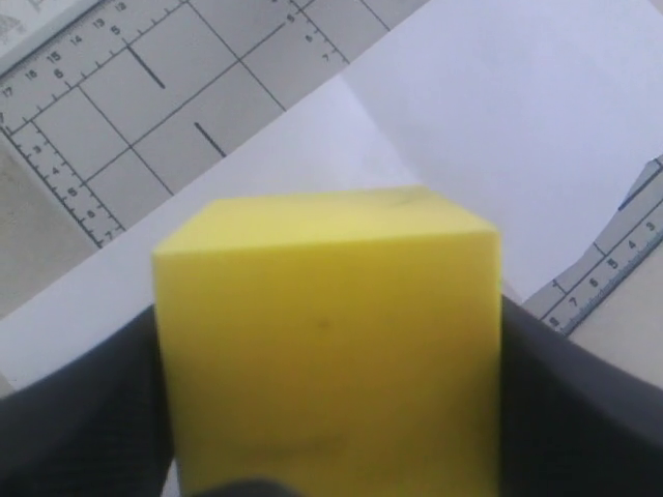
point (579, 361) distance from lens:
8.6 centimeters
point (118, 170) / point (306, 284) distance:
11.8 centimeters
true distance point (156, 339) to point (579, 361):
7.7 centimeters
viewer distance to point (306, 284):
9.2 centimeters
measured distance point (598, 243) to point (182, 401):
15.6 centimeters
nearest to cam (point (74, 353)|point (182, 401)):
Point (182, 401)
